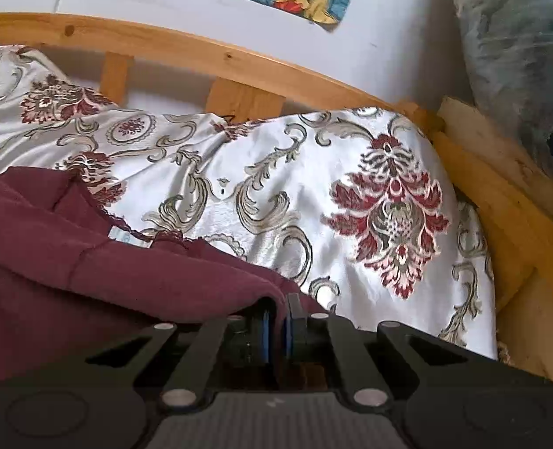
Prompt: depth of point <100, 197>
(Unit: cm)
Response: 29.4 cm

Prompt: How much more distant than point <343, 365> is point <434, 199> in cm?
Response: 29.9 cm

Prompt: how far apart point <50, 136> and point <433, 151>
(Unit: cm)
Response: 51.8 cm

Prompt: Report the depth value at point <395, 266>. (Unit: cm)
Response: 31.7 cm

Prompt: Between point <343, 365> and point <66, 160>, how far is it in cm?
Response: 39.5 cm

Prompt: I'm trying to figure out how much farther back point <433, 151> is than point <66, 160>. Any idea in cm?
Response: 6.6 cm

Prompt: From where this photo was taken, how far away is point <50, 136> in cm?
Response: 35.1 cm

